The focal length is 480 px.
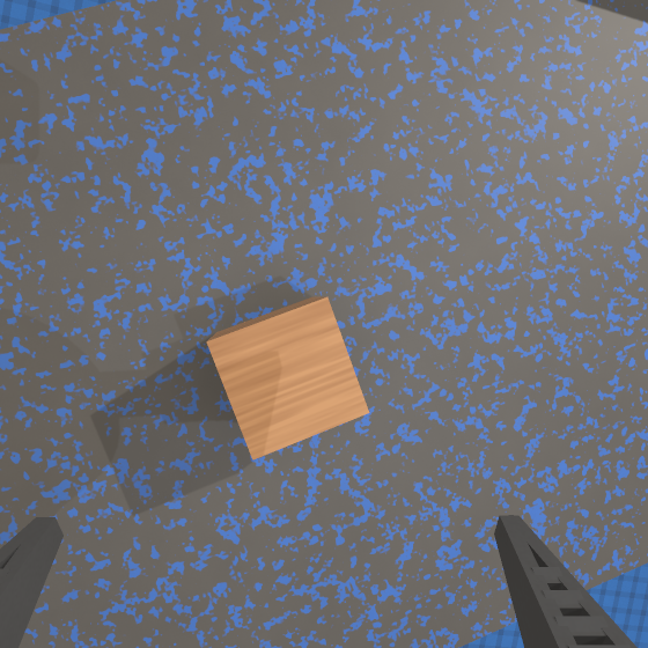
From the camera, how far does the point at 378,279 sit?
0.876 feet

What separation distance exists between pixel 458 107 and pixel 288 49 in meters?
0.097

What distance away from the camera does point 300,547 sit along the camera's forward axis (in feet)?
0.883

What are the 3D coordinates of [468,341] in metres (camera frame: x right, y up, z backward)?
(0.082, -0.010, -0.276)

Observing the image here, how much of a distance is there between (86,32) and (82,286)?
4.91 inches

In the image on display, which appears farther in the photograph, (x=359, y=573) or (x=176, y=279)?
(x=359, y=573)

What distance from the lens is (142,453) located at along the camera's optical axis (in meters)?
0.254

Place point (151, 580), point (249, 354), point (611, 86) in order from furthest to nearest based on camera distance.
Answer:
point (611, 86)
point (151, 580)
point (249, 354)

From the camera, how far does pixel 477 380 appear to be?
0.914 feet

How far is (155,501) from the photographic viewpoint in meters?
0.256

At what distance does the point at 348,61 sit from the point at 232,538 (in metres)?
0.264

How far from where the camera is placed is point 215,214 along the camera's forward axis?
25.2cm

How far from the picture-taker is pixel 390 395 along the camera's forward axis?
0.891ft

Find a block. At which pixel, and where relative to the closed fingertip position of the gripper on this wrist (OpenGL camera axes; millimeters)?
(287,375), offset (-6, 19, -110)

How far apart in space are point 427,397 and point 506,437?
0.055m

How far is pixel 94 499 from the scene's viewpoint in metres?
0.252

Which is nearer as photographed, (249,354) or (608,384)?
(249,354)

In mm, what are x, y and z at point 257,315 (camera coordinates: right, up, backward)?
(-36, 5, -259)
